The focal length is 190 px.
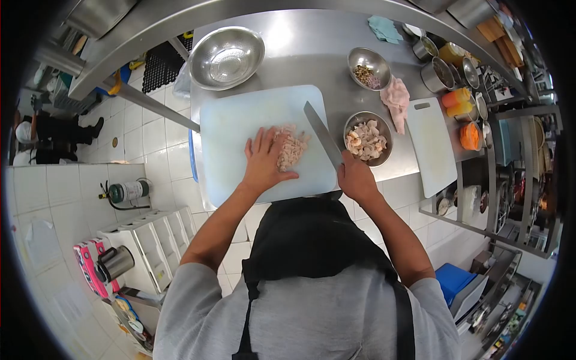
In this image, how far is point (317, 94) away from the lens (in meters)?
0.530

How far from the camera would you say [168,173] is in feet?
4.330

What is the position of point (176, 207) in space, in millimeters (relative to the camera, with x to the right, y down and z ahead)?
(-930, 268, 1335)

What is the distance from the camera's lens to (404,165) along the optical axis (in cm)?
58.1

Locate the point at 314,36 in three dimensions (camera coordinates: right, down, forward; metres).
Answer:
(0.269, -1.344, 1.384)

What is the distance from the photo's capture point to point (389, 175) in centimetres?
58.1

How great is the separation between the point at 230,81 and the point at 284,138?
255 mm

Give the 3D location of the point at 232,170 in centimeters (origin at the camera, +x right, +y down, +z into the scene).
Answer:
(-15.6, -1.6, 51.9)

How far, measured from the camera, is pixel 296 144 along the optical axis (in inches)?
20.65

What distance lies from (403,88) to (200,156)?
2.508 ft

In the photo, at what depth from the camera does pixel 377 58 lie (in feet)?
1.617

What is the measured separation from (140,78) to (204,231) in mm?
1919

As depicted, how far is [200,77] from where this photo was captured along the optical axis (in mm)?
479

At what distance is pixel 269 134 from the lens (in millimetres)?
506

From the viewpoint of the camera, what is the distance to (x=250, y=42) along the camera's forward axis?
46.2cm
